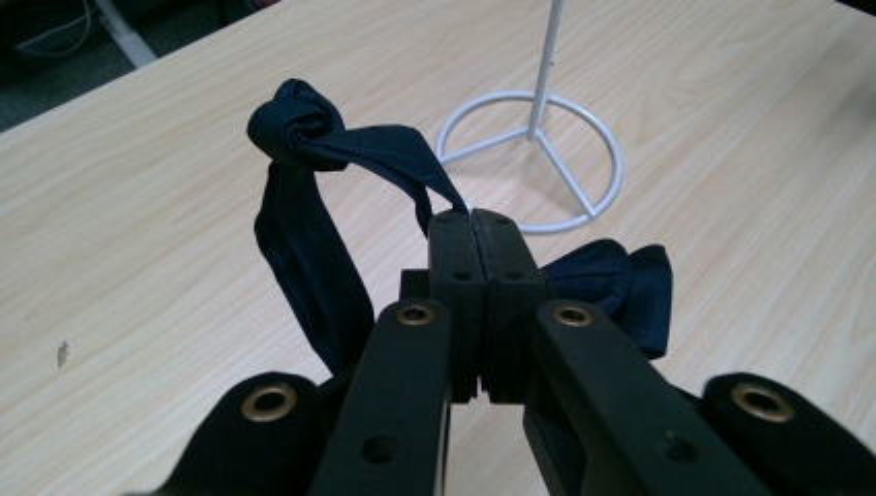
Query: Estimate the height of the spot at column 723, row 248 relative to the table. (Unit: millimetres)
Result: 0 mm
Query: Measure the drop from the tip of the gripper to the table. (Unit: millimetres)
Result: 165 mm
